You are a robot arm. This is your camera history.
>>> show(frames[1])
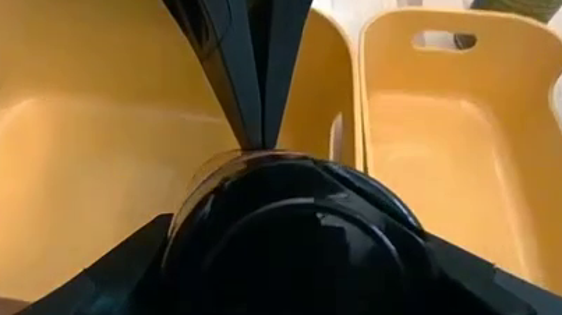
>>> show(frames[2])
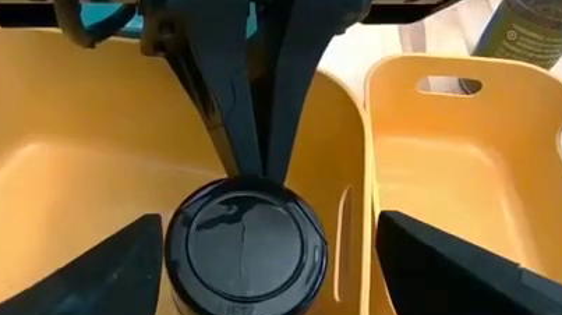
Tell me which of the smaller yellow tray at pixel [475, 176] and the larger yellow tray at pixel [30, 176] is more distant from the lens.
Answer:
the smaller yellow tray
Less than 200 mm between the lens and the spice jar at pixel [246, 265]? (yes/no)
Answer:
yes
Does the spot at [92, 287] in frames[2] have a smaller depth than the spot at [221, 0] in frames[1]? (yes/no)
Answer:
yes
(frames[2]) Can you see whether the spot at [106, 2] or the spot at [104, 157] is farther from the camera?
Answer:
the spot at [104, 157]
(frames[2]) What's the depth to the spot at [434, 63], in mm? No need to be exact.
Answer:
247 mm
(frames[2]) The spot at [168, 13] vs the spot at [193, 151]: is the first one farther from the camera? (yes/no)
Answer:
no
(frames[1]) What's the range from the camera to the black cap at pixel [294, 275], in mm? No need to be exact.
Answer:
75 mm
